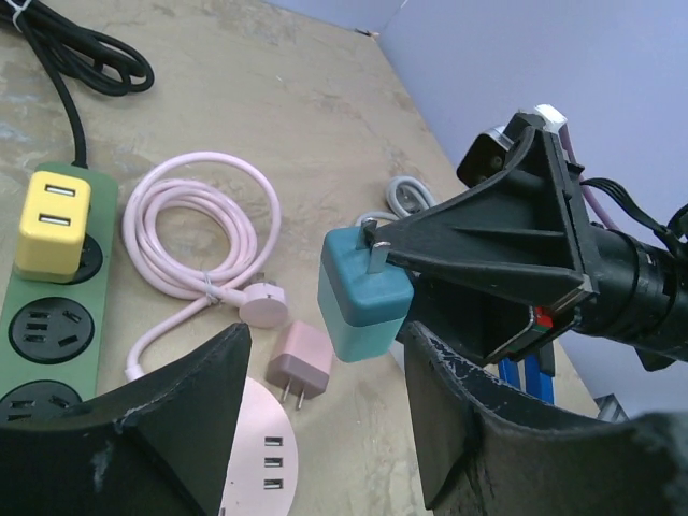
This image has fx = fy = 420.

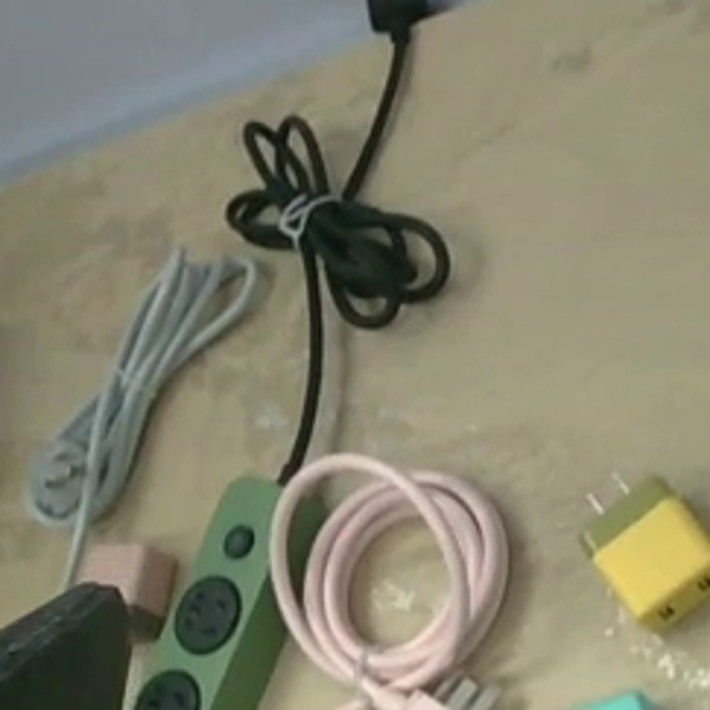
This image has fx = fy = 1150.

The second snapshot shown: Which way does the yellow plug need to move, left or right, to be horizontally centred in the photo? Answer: left
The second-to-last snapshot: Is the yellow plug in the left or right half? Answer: left
